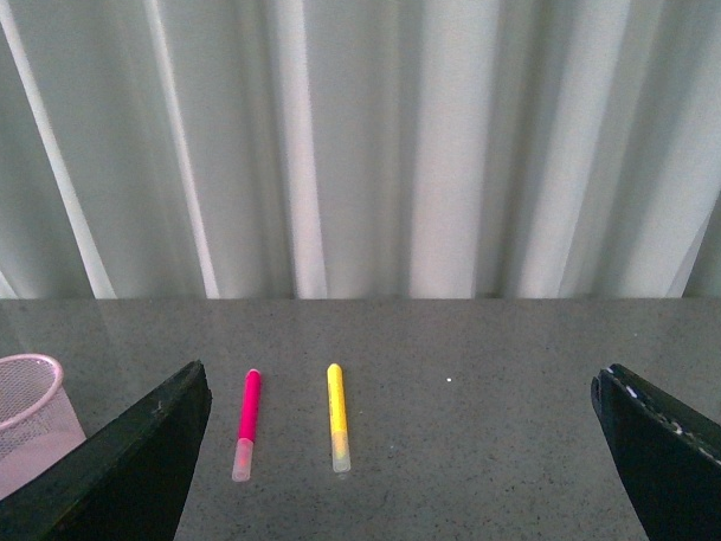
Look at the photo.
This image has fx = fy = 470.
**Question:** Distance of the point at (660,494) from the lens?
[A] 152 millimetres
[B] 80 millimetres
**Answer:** B

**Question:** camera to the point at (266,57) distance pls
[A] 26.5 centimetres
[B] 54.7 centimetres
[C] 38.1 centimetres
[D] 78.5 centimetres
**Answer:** B

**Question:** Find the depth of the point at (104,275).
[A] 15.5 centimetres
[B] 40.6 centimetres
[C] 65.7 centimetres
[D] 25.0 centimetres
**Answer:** C

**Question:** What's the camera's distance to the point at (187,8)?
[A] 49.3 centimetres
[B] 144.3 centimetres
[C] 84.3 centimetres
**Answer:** A

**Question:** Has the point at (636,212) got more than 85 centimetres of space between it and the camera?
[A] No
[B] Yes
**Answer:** A

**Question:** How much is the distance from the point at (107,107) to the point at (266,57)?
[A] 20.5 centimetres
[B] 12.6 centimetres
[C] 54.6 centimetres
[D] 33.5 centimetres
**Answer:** A

